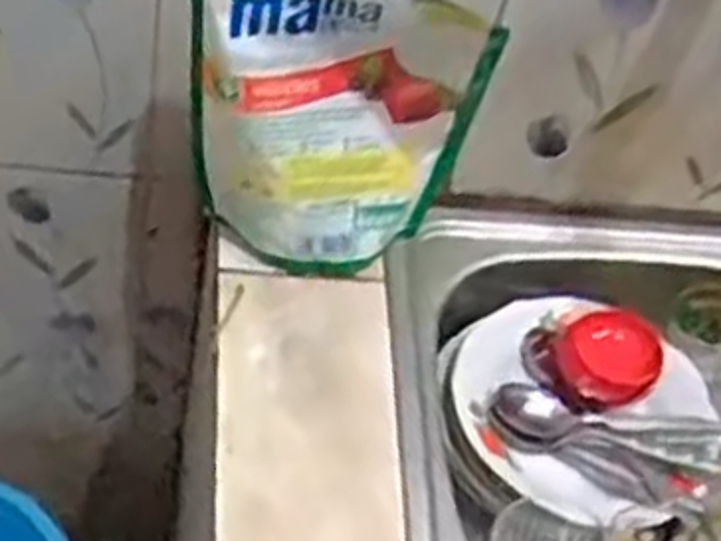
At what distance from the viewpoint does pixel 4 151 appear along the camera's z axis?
1.011 m

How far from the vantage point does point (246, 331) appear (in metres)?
0.938

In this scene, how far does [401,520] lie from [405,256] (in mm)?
224

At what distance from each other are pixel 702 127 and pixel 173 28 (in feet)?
1.354

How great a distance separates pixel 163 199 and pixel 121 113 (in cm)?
9.2

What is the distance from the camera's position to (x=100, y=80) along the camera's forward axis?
3.174 feet

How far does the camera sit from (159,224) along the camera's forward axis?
1.083 m

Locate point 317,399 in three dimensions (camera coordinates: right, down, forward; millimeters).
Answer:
(-32, 93, 919)

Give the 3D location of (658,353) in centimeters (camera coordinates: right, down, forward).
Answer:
(23.0, 6.8, 103.7)

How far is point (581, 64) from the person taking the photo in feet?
3.201

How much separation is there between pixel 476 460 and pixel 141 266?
1.171ft

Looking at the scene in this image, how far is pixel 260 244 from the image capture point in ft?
3.213

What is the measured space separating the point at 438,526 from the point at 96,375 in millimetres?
494

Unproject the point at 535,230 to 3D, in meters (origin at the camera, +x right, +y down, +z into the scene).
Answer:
(0.135, -0.029, 1.043)

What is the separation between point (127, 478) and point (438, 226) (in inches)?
20.70

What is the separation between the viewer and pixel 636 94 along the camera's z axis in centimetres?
98.9

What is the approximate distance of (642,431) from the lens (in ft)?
3.359

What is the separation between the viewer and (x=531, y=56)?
0.974m
